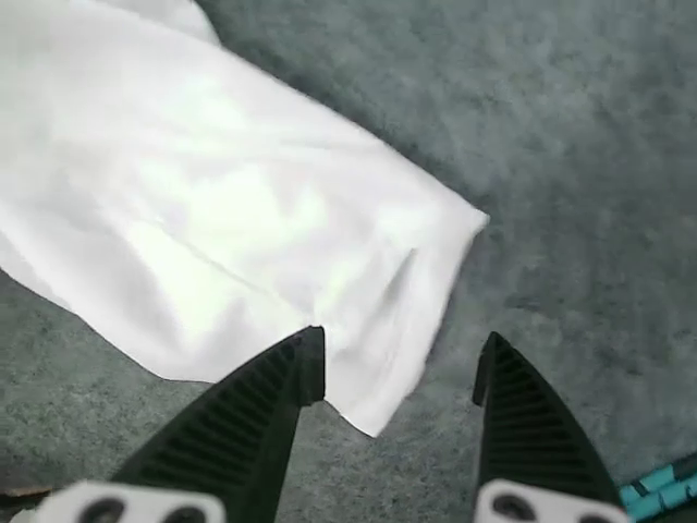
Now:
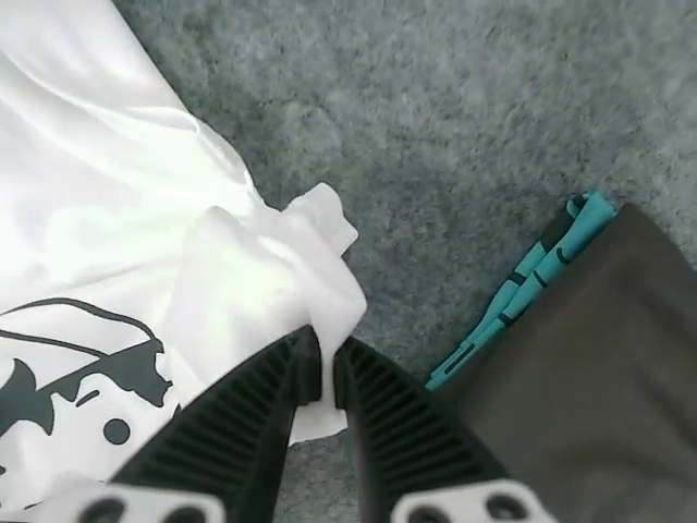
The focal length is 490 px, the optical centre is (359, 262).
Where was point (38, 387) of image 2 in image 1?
hidden
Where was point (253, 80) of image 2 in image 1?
[517, 280]
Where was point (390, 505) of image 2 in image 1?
on the gripper
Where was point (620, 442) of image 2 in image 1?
out of view
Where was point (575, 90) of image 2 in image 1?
out of view
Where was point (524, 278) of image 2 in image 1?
[647, 489]
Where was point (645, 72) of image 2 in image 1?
out of view
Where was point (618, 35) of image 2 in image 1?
out of view
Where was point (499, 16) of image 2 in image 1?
out of view
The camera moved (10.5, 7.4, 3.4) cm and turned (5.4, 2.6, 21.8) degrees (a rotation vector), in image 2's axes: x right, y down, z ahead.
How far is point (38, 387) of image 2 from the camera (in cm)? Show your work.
Same point in image 1: hidden, so can't triangulate
Depth by eye ≈ 17.9 cm
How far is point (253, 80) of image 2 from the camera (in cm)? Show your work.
Same point in image 1: (517, 280)
Lens distortion: small
With the camera's turn undone = (517, 280) rotated by (-5.4, -2.6, -21.8) degrees = (498, 269)
Disparity in x = 498 - 253 = 245 px
Pixels from centre = 498 - 359 = 139 px
Depth = (focal length × move right - pixels from centre × move ahead) / disparity = (490 × 10.5 - 139 × 3.4) / 245 = (5145 - 472.6) / 245 = 4672.4 / 245 = 19.1 cm
